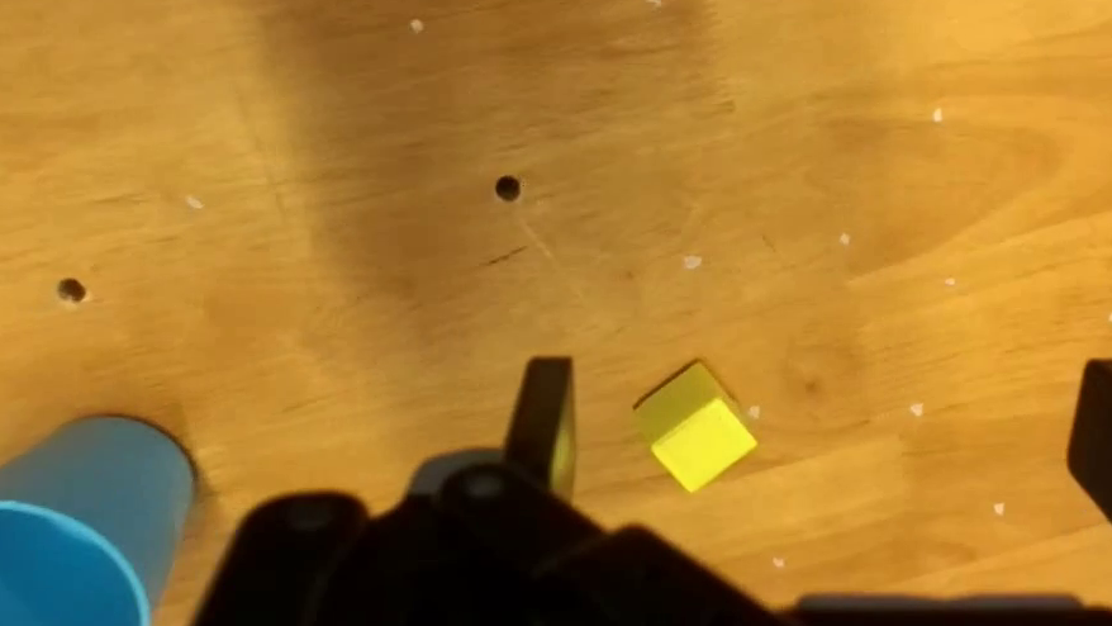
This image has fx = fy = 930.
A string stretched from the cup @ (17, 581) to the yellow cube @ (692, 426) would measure 24.5 cm.
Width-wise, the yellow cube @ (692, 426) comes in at 3.7 cm.
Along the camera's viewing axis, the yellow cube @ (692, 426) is 35.9 cm out.
